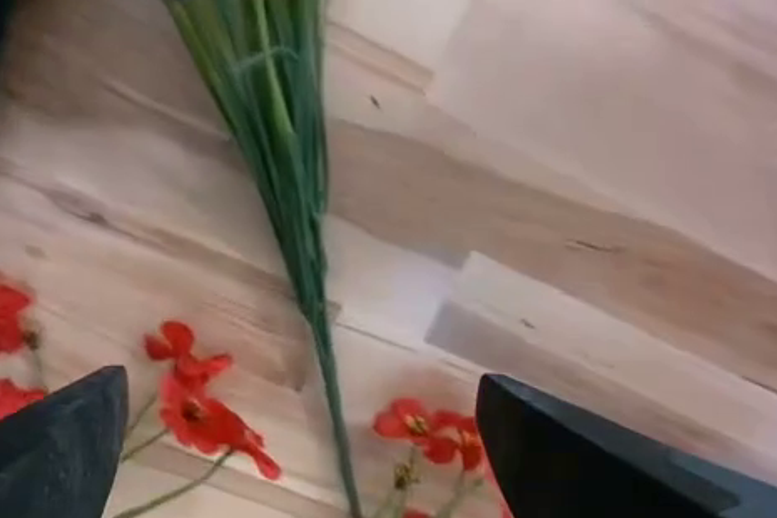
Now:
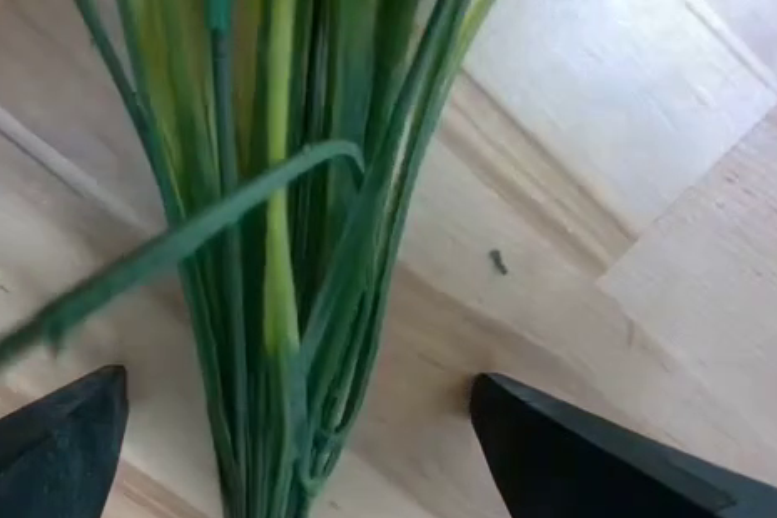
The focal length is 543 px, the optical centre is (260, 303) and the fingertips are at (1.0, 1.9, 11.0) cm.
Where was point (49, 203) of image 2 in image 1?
[169, 131]
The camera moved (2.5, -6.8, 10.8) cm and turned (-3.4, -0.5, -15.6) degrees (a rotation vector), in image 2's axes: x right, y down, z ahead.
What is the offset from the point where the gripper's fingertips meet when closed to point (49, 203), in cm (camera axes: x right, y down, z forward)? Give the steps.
Match in image 1: (169, 131)
Lens distortion: small
With the camera's turn undone = (169, 131) rotated by (3.4, 0.5, 15.6) degrees = (227, 77)
Parallax in x = 227 - 49 = 178 px
Pixels from centre = 227 - 260 = -33 px
Depth = (focal length * move right - pixels from centre * move ahead) / parallax = (543 * 2.5 - (-33) * 10.8) / 178 = (1357.5 - (-356.4)) / 178 = 1713.9 / 178 = 9.6 cm
Right of the camera = (x - centre x) * depth / focal length = (49 - 260) * 9.6 / 543 = -3.7 cm
Down from the camera = (y - centre y) * depth / focal length = (203 - 303) * 9.6 / 543 = -1.8 cm
From the fingertips = (right, down, depth) - fingertips = (-3.7, -1.8, 9.6) - (1.0, 1.9, 11.0) = (-4.7, -3.7, -1.4) cm
Is that point where the fingertips would close? no
